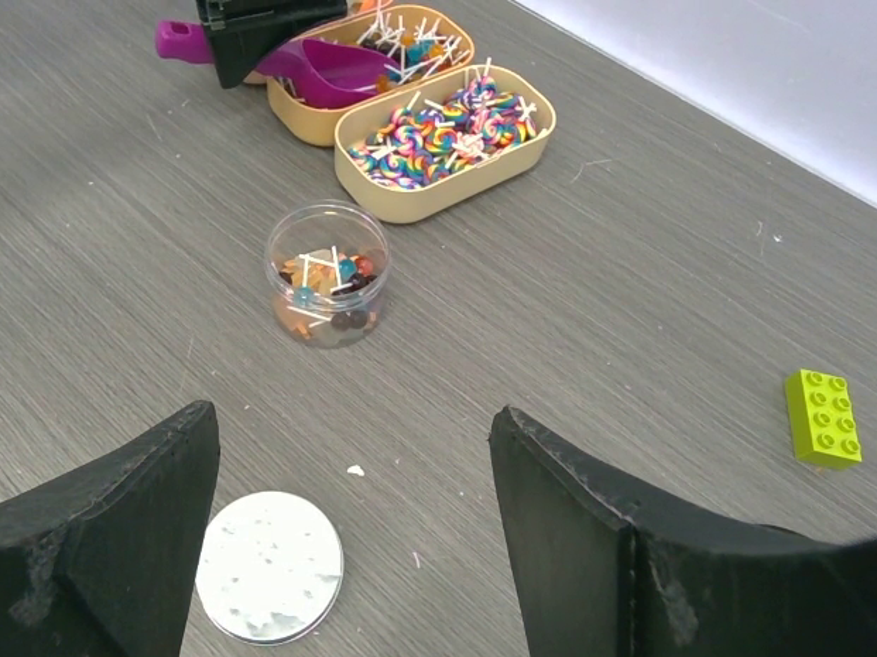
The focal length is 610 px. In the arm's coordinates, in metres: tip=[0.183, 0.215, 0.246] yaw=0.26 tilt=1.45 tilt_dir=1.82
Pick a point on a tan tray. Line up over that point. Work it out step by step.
Tan tray: pixel (400, 205)
Going straight down, the gripper lands at: (328, 597)
Gap right in the picture ≈ 0.046 m
Gap up in the picture ≈ 0.277 m
Picture right, in the arm's axes = (cos(yaw), sin(yaw)) = (cos(0.26), sin(0.26)) = (0.966, 0.257)
Picture up, in the arm's axes = (-sin(yaw), cos(yaw)) = (-0.257, 0.966)
Move = gap right × picture right + gap up × picture up = 0.046 × (0.966, 0.257) + 0.277 × (-0.257, 0.966) = (-0.027, 0.279) m
New position = tip + move = (0.183, 0.215) + (-0.027, 0.279) = (0.156, 0.494) m
Distance to move = √((-0.027)² + 0.279²) = 0.280 m
Lined up already (within 0.02 m)? 0.280 ≥ 0.02, so no
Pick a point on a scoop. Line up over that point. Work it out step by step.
Scoop: pixel (333, 71)
Going straight down, the gripper lands at: (328, 597)
Gap right in the picture ≈ -0.009 m
Gap up in the picture ≈ 0.410 m
Picture right, in the arm's axes = (cos(yaw), sin(yaw)) = (cos(0.26), sin(0.26)) = (0.966, 0.257)
Picture up, in the arm's axes = (-sin(yaw), cos(yaw)) = (-0.257, 0.966)
Move = gap right × picture right + gap up × picture up = -0.009 × (0.966, 0.257) + 0.410 × (-0.257, 0.966) = (-0.114, 0.394) m
New position = tip + move = (0.183, 0.215) + (-0.114, 0.394) = (0.069, 0.609) m
Distance to move = √((-0.114)² + 0.394²) = 0.410 m
Lined up already (within 0.02 m)? 0.410 ≥ 0.02, so no
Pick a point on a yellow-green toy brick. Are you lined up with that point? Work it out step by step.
Yellow-green toy brick: pixel (815, 392)
Going straight down, the gripper lands at: (328, 597)
Gap right in the picture ≈ 0.330 m
Gap up in the picture ≈ 0.133 m
Picture right, in the arm's axes = (cos(yaw), sin(yaw)) = (cos(0.26), sin(0.26)) = (0.966, 0.257)
Picture up, in the arm's axes = (-sin(yaw), cos(yaw)) = (-0.257, 0.966)
Move = gap right × picture right + gap up × picture up = 0.330 × (0.966, 0.257) + 0.133 × (-0.257, 0.966) = (0.285, 0.213) m
New position = tip + move = (0.183, 0.215) + (0.285, 0.213) = (0.468, 0.428) m
Distance to move = √(0.285² + 0.213²) = 0.356 m
Lined up (within 0.02 m)? 0.356 ≥ 0.02, so no
